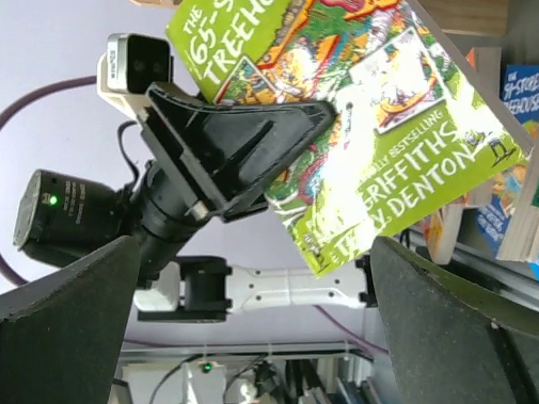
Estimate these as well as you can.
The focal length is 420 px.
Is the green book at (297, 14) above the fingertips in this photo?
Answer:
Yes.
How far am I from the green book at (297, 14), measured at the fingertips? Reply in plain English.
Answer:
Distance is 0.143 meters.
